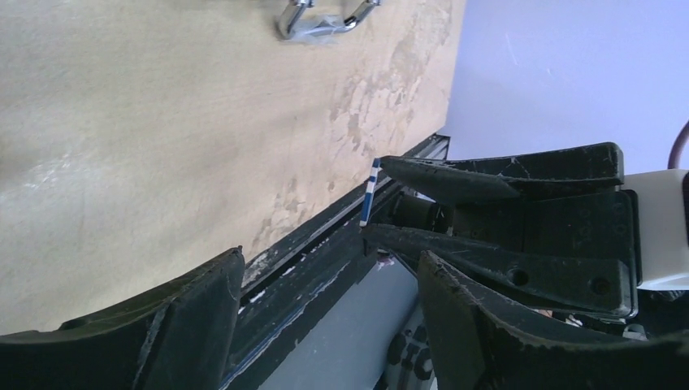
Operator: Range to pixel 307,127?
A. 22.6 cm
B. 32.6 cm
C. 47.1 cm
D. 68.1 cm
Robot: B.
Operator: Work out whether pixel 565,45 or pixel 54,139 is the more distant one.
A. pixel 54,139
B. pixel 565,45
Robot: B.
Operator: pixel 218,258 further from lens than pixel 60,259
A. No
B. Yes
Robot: A.
